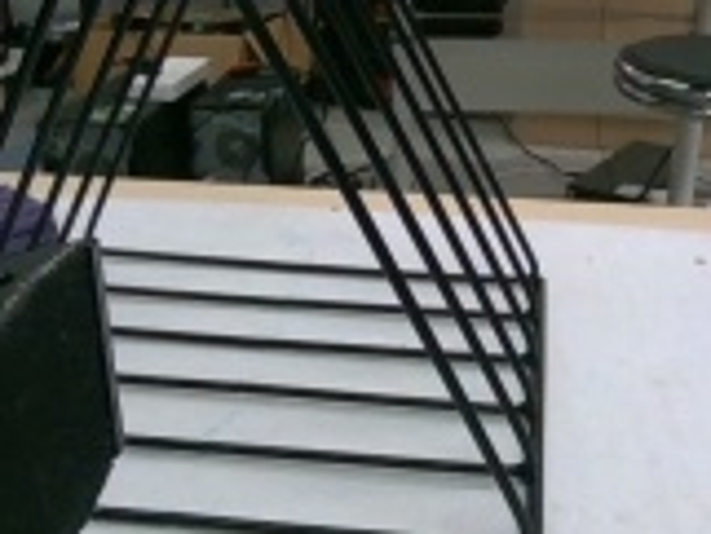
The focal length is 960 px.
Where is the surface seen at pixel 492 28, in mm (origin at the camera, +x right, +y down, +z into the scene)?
(356, -615, 2440)

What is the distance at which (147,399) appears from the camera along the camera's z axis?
311 mm

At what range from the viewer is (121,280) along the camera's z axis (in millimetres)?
392

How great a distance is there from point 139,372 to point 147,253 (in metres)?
0.095

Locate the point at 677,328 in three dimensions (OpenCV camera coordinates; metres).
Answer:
(0.118, 0.023, 0.345)

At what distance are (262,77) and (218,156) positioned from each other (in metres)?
0.235

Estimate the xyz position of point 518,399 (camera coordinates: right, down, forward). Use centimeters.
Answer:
(5.3, 4.2, 30.5)

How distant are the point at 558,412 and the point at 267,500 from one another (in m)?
0.096

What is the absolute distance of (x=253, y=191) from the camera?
53.1cm

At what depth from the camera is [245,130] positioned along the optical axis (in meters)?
1.802

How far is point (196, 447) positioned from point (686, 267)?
22.1cm

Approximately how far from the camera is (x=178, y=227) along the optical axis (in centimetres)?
44.3

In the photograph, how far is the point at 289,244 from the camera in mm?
420

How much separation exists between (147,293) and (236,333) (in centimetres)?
4.8

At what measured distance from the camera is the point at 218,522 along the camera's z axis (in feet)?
0.830

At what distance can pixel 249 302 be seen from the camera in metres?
0.371

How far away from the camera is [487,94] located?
1.919 m
